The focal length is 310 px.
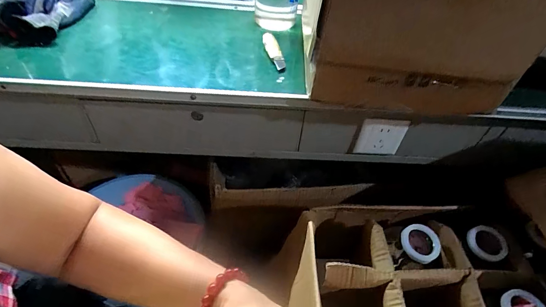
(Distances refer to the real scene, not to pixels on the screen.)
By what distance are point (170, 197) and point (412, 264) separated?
0.604 m

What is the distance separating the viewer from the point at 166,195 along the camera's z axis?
0.819 meters

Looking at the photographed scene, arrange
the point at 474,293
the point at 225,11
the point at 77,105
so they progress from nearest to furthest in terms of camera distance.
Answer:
the point at 474,293
the point at 77,105
the point at 225,11

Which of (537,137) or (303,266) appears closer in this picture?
(303,266)

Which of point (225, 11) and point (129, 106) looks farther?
point (225, 11)

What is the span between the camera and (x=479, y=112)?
1.563 ft

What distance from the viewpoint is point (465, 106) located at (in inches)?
18.26

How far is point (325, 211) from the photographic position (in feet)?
1.708

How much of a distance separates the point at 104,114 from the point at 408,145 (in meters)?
0.562

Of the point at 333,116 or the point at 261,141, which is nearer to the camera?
the point at 333,116

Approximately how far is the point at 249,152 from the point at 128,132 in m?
0.224

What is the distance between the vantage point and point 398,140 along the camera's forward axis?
56.4cm

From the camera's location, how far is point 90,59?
53.9cm

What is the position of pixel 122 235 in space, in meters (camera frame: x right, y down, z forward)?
(-0.154, 0.084, 0.313)

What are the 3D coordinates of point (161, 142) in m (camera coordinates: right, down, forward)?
(-0.210, -0.020, 0.573)

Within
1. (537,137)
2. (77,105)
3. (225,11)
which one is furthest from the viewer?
(225,11)

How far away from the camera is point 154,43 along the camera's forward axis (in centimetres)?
59.0

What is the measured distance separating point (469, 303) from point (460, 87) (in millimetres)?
303

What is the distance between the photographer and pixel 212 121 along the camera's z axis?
54.3cm

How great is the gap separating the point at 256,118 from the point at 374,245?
0.285 meters

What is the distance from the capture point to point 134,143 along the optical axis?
1.889 feet

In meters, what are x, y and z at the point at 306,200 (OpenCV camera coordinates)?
(0.072, 0.100, 0.656)

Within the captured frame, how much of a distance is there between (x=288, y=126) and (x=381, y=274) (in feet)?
0.918
